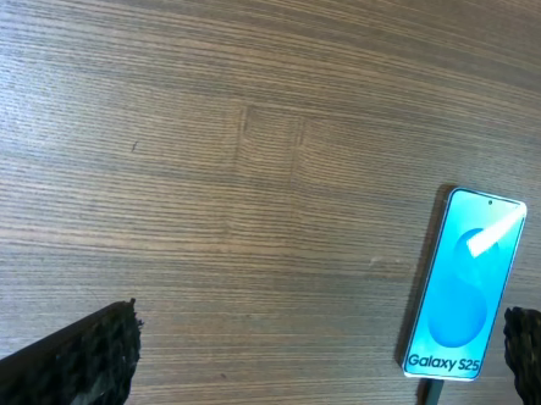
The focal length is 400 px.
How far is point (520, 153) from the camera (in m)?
0.307
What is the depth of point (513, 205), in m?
0.300
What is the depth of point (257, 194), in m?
0.254
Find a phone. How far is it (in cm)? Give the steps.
Location: (482, 221)
Endpoints: (439, 376), (490, 194)
Apparent size = √((490 - 439)² + (376 - 194)²) = 189 px
True size ≈ 14.5 cm
Depth = focal length × true size / apparent size = 400 × 14.5 / 189 = 30.7 cm
